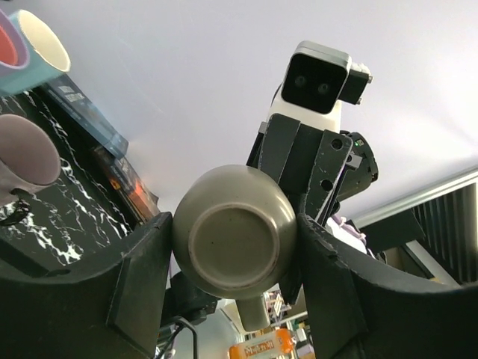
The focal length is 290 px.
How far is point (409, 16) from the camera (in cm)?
60.0
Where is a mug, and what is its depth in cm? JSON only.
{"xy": [234, 226], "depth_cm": 12.2}
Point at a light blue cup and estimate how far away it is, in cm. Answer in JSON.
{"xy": [50, 63], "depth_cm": 38.3}
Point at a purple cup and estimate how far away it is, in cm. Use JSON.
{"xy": [20, 44], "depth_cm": 32.0}
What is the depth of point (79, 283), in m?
0.056
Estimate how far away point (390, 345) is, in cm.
6.1
